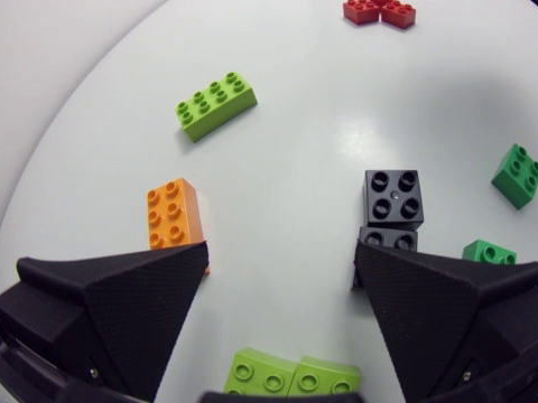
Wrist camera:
How far does the lime brick located at (215, 103) extend at its longest? Roughly 6 centimetres at its longest.
Could you tell me how far apart the lime brick located at (215, 103) and the orange brick located at (174, 213) really are? They're about 9 centimetres apart.
